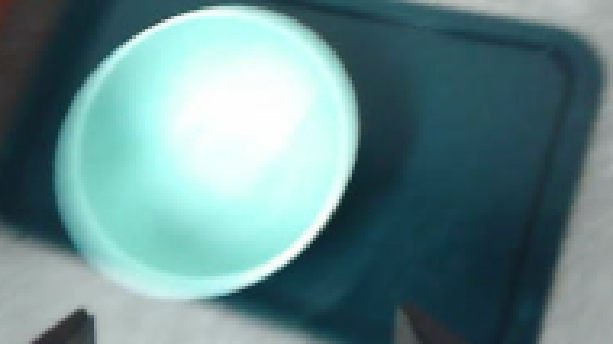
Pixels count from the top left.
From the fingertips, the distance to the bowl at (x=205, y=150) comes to 237 millimetres.
